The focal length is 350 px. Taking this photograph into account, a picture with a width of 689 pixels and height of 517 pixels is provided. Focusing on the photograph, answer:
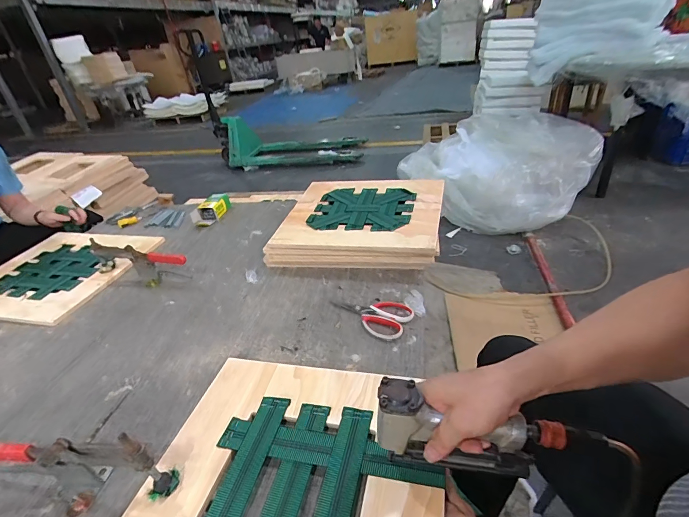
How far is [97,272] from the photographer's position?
3.212 ft

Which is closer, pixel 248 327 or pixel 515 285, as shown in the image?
pixel 248 327

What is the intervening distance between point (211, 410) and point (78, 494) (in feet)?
0.630

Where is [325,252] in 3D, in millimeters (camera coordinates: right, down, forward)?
(-48, -16, 867)

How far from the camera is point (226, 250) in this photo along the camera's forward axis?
1.042 m

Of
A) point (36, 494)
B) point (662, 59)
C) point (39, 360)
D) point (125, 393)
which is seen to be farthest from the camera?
point (662, 59)

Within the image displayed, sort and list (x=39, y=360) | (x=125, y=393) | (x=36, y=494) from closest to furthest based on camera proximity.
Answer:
(x=36, y=494), (x=125, y=393), (x=39, y=360)

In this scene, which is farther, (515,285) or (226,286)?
(515,285)

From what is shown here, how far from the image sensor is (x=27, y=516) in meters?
0.486

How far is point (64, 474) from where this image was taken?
523 millimetres

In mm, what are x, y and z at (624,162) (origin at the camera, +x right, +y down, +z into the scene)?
(1750, -597, 2178)

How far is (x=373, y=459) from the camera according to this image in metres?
0.485

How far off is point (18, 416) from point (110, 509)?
291 mm

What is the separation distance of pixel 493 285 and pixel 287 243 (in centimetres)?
105.5

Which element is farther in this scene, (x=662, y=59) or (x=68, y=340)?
(x=662, y=59)

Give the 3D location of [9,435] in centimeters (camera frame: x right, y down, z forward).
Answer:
(-55.3, 29.2, 58.7)

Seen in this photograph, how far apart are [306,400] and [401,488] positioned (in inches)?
7.67

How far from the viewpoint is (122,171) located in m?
2.246

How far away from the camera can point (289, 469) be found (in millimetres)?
489

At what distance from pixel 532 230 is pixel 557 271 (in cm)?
31.3

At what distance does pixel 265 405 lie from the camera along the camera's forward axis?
578 millimetres

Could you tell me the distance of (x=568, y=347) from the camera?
0.371 meters

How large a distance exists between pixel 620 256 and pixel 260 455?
1815mm
